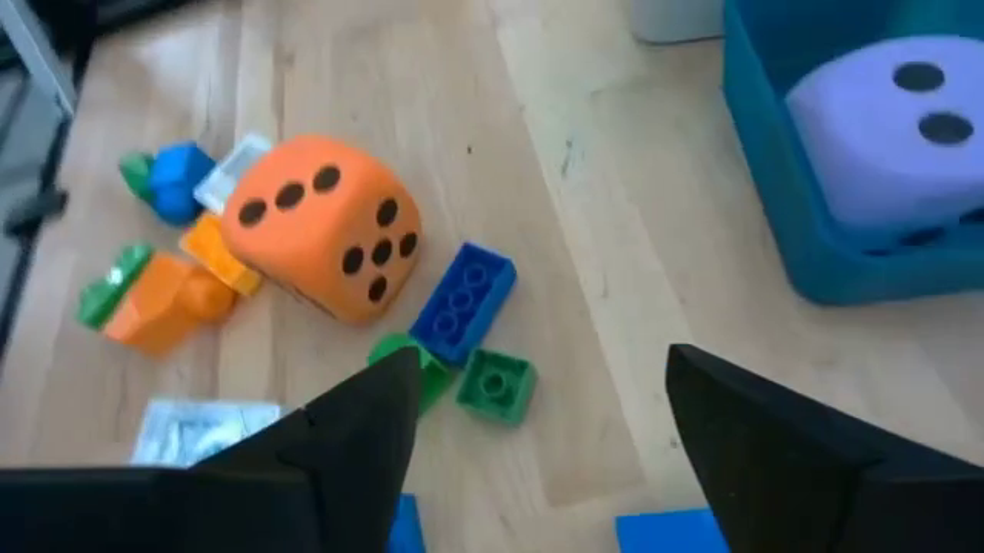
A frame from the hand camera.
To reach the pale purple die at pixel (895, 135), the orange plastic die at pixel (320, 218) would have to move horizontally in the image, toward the right.
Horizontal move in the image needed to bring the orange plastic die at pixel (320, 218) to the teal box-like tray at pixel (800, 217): right.
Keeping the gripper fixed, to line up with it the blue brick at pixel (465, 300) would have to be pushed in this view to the right.
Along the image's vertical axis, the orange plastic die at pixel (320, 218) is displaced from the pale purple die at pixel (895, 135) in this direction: down.
